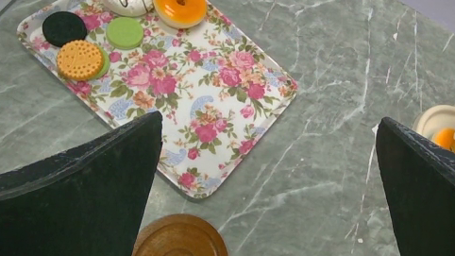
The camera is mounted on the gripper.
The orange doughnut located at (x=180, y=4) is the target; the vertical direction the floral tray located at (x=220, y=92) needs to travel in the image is up.
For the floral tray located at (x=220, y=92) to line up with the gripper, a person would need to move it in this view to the right.
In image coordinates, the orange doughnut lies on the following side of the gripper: left.
